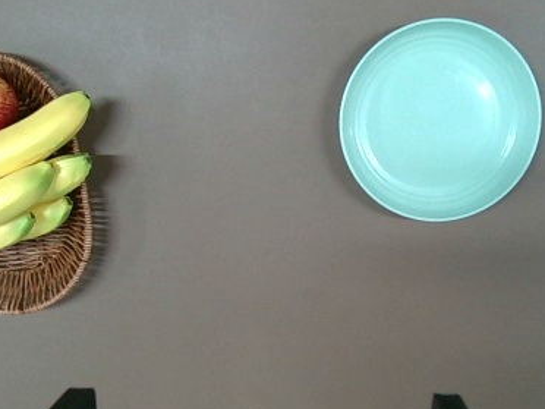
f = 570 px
The breadth of the mint-green plate near (440, 101) is about 19.7 cm.
